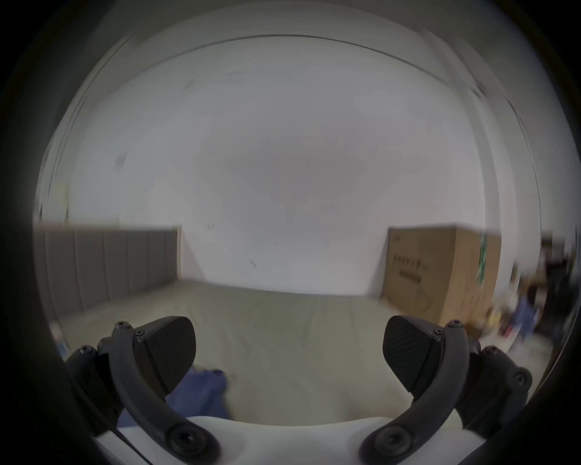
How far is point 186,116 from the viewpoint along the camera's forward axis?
3.693 feet

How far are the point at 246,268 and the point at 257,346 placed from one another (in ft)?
2.188

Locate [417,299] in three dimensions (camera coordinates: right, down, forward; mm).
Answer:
(652, 344, 688)

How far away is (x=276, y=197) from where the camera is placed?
111.7 centimetres

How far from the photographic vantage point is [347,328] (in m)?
0.638

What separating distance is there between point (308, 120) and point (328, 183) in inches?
20.37

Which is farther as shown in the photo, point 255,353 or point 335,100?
point 335,100

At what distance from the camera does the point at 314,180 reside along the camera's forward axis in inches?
43.65

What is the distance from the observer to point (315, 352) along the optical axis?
1.584 ft

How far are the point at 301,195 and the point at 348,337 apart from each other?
86.6 cm

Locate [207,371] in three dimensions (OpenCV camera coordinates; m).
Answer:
(-0.228, 0.378, 0.328)

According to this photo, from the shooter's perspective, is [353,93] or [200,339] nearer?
[200,339]

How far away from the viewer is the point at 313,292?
3.659ft

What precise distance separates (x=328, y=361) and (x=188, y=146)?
5.324 ft

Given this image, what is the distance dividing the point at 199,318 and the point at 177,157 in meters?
1.242

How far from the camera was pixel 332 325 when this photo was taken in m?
0.671

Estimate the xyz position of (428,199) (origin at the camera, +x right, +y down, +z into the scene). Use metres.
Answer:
(1.103, -0.271, 1.077)

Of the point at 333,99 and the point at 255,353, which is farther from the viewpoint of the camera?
the point at 333,99

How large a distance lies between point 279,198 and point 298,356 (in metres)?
0.913

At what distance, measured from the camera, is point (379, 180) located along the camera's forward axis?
1093 millimetres

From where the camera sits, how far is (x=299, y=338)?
22.38 inches
